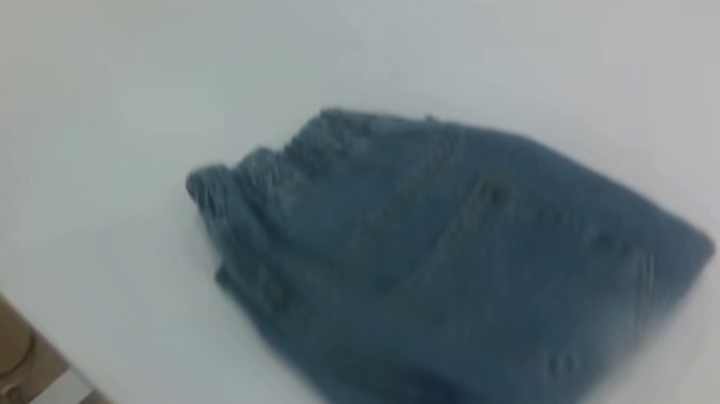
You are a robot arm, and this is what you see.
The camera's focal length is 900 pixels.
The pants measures 0.252 m across.
